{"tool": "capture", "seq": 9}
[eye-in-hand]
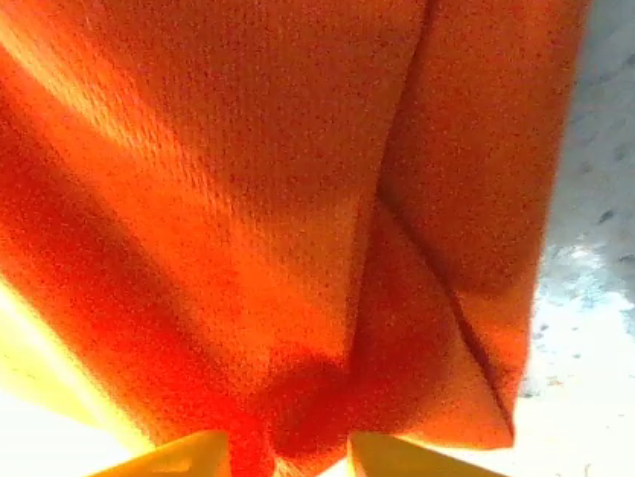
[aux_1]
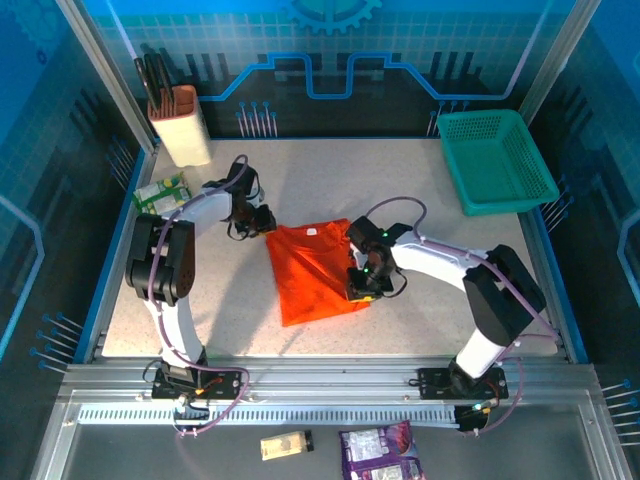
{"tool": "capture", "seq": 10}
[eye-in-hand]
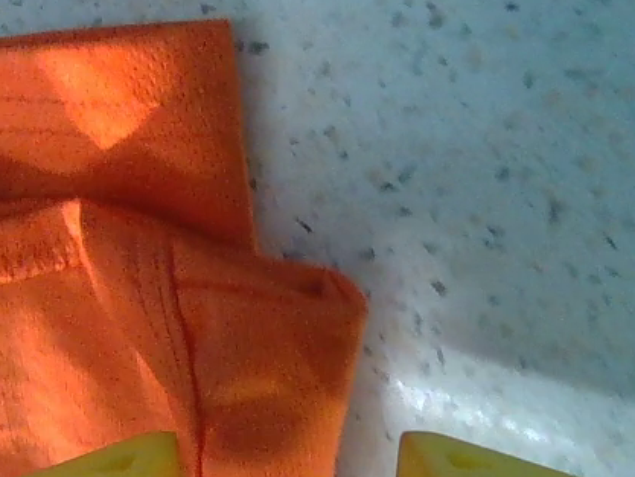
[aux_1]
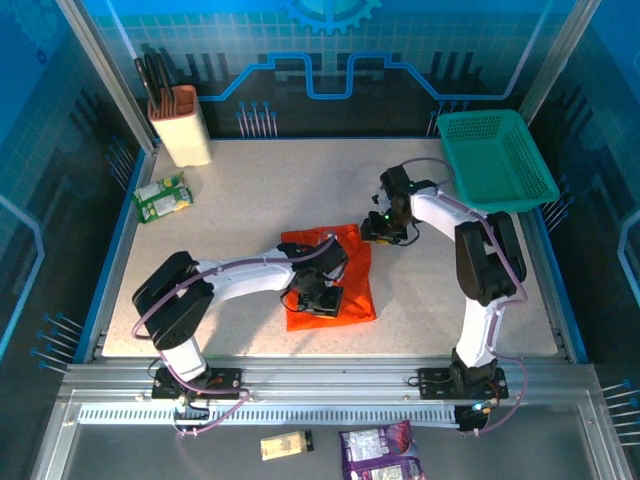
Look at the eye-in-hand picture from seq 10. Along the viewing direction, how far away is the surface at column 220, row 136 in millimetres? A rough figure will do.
Around 104 mm
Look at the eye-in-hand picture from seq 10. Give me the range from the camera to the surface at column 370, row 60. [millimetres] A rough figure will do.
Around 98 mm
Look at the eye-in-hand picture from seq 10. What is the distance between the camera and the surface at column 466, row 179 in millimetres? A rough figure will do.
Around 98 mm
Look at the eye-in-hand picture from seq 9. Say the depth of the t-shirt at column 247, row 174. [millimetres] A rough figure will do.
Around 90 mm
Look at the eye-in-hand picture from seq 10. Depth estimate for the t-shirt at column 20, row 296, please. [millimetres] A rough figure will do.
Around 116 mm
